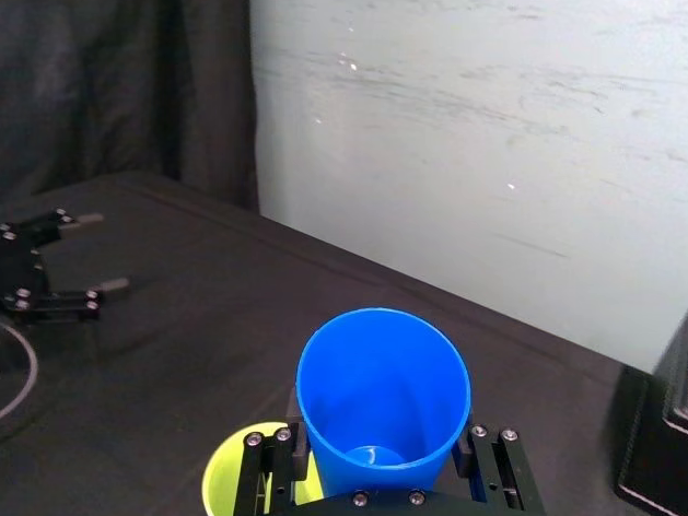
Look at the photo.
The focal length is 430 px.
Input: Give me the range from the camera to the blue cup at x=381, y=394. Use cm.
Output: I'd say 18.3 cm.
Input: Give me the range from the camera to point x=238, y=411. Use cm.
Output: I'd say 36.3 cm.
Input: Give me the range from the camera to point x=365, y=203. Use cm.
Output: I'd say 88.1 cm.
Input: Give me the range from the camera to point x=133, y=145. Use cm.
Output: I'd say 79.4 cm.
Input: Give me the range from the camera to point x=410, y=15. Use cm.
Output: I'd say 66.6 cm.
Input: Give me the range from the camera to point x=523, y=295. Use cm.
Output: I'd say 74.3 cm.
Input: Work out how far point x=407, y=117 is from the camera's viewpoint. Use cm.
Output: Approximately 74.1 cm.
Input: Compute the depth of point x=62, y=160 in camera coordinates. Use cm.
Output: Point x=62, y=160 sits about 72.8 cm away.
